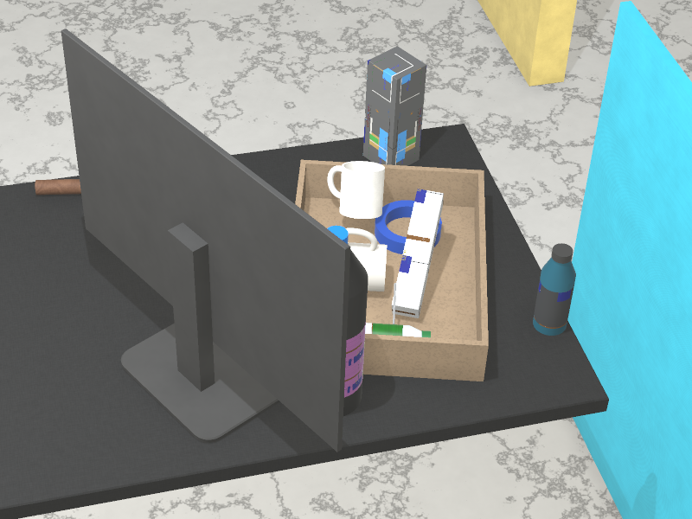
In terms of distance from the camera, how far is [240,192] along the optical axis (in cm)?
173.0

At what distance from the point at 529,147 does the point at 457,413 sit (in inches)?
69.57

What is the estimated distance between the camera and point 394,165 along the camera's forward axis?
2315 millimetres

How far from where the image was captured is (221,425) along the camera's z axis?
197.9cm

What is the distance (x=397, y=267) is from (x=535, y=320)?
24.1cm

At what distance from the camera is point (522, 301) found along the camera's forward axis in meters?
2.196

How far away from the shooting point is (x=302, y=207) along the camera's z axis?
227.7 centimetres

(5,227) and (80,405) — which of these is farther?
(5,227)

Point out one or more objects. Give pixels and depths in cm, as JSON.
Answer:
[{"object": "monitor", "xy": [210, 262], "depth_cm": 187.7}, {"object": "bottle", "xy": [554, 291], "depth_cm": 208.2}]

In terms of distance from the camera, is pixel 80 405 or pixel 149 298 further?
pixel 149 298

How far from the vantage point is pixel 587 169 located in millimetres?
3620

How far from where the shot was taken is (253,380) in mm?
2044

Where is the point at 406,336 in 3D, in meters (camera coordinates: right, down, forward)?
(0.086, 0.111, 2.026)

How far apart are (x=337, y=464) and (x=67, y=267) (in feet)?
2.894

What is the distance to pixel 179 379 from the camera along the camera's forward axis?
2.041m

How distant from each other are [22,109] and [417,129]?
5.475ft

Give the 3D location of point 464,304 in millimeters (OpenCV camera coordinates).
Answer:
(182, 69, 2184)

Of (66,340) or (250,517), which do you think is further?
(250,517)
